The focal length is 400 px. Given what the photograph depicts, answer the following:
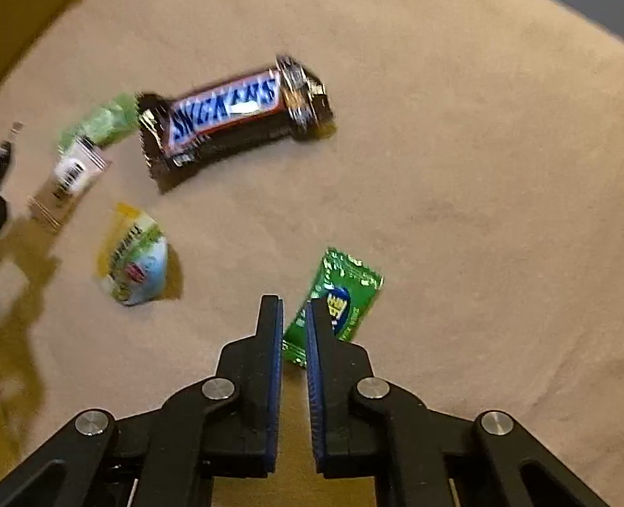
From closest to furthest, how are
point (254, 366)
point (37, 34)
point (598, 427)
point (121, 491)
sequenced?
1. point (121, 491)
2. point (254, 366)
3. point (598, 427)
4. point (37, 34)

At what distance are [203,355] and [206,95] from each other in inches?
4.51

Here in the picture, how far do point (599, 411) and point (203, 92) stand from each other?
9.76 inches

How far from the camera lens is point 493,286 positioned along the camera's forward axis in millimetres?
166

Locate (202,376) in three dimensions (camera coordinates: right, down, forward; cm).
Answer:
(-4.7, 5.4, 16.7)

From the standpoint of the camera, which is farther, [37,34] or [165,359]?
[37,34]

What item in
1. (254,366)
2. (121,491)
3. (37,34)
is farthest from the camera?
(37,34)

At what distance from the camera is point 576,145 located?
17.3 centimetres

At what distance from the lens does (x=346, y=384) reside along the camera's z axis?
8.6cm

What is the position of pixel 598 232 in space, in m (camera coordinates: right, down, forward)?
(0.144, -0.006, 0.166)

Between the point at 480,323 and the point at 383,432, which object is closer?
the point at 383,432

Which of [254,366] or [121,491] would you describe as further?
[254,366]

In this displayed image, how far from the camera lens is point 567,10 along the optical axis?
0.605 ft

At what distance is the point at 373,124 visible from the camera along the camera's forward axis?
179 millimetres

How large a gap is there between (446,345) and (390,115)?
10.7 centimetres

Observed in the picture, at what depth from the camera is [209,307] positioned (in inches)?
6.73

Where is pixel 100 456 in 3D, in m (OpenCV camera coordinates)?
(-0.036, 0.037, 0.058)

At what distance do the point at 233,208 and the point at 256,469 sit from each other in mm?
126

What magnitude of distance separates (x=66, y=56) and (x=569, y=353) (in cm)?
32.4

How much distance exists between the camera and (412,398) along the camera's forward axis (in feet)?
0.256

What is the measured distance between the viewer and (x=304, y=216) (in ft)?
0.573

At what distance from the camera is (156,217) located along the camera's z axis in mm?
177

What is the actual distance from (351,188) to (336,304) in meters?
0.051
